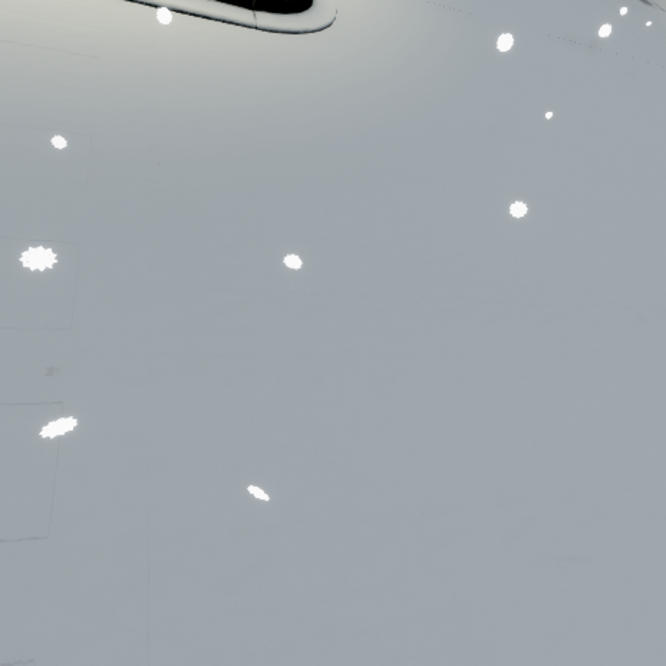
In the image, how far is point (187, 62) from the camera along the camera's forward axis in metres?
5.61

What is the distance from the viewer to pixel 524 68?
8.90m

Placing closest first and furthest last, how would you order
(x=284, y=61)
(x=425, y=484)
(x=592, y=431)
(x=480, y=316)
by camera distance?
1. (x=425, y=484)
2. (x=592, y=431)
3. (x=480, y=316)
4. (x=284, y=61)

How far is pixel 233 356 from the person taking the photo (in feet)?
11.1

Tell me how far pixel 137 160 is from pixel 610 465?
4962mm

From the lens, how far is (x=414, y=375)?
3796 mm

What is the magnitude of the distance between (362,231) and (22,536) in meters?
3.73

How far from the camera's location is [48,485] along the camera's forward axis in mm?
2484

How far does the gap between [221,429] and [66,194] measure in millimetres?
2453

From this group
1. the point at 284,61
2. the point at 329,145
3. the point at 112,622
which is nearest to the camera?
the point at 112,622

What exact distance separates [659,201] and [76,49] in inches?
314

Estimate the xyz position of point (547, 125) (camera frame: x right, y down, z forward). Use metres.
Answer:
(3.33, -3.19, 7.68)

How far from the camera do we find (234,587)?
97.3 inches

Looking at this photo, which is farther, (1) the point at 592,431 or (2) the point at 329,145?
(2) the point at 329,145

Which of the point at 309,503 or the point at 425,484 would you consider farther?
the point at 425,484

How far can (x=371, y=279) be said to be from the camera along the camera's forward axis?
14.2 feet

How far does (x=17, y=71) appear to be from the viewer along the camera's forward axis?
458cm

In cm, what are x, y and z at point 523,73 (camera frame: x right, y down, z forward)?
(332, -451, 872)

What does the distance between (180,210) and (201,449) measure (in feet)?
7.43

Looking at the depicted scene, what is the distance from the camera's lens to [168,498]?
8.67 ft

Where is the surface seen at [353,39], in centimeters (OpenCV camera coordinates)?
(29, -442, 742)

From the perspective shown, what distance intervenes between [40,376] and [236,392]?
1254mm

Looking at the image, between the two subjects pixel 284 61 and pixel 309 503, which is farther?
pixel 284 61
